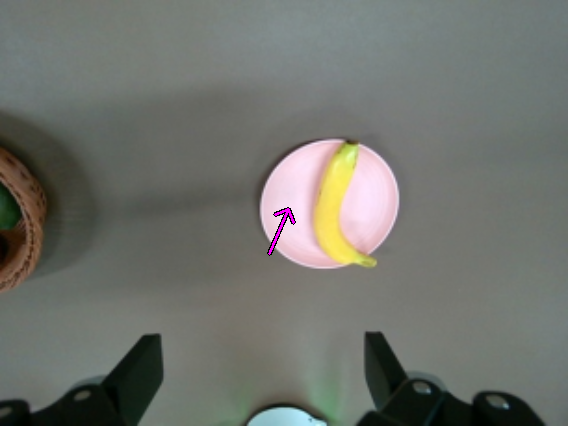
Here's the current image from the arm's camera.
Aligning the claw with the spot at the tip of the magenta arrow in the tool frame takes 1.8 cm to the right and 2.8 cm up.
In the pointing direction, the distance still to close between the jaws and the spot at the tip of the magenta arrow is 34.3 cm.
